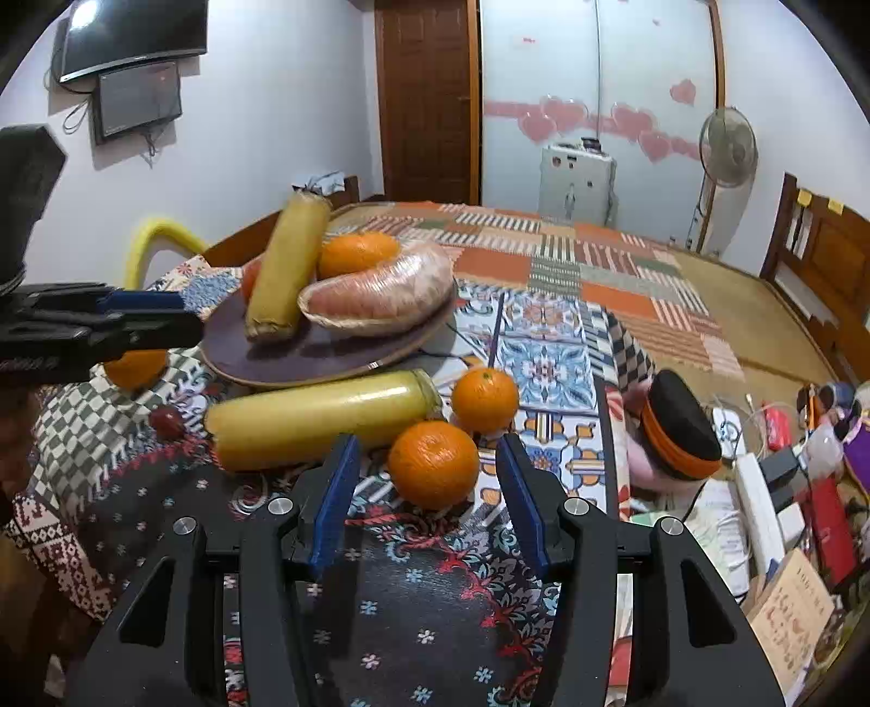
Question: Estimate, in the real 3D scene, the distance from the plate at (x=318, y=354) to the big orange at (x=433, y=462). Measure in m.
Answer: 0.118m.

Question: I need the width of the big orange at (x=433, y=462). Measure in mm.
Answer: 36mm.

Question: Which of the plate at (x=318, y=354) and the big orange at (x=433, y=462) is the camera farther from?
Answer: The plate.

